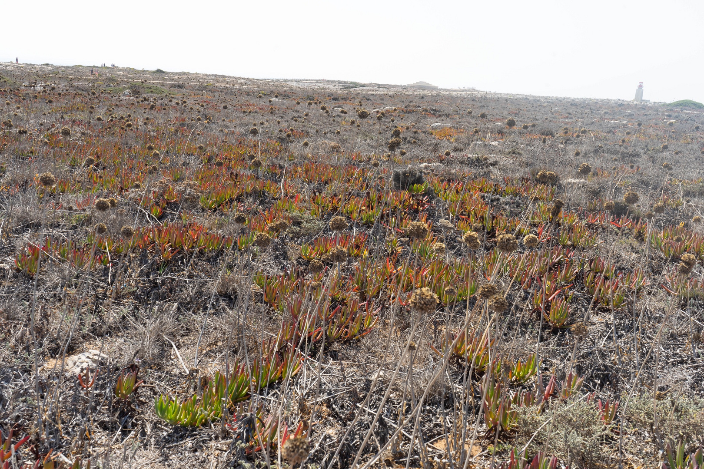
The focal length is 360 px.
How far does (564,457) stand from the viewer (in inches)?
84.4

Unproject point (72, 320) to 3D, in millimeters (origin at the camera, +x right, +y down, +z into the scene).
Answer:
(-2141, 661, 2775)

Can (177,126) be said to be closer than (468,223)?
No

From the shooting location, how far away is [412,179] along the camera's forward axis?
757 cm

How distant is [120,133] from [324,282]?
366 inches

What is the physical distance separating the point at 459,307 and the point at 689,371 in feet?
6.30

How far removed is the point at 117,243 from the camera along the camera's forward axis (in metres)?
4.21

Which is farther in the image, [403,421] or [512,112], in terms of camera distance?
[512,112]

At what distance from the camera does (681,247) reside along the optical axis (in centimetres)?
527

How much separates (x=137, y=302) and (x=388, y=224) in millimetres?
3658

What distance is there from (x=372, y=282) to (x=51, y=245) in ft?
11.4

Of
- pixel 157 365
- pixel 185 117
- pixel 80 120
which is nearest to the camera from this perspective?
pixel 157 365

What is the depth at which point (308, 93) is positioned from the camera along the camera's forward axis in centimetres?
3903

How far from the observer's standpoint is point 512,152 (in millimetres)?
13742

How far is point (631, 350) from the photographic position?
336cm

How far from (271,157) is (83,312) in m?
6.84

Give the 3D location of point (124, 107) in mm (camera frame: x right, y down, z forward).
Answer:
(-10800, -6067, 17219)

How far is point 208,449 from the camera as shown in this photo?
2.21m

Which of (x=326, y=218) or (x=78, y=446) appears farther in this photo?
(x=326, y=218)

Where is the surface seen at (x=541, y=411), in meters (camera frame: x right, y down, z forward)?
(1.29, 1.21, 2.47)

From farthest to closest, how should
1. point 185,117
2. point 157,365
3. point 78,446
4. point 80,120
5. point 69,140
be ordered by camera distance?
point 185,117, point 80,120, point 69,140, point 157,365, point 78,446

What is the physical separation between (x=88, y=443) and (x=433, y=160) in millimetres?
11244

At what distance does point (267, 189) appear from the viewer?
6828mm
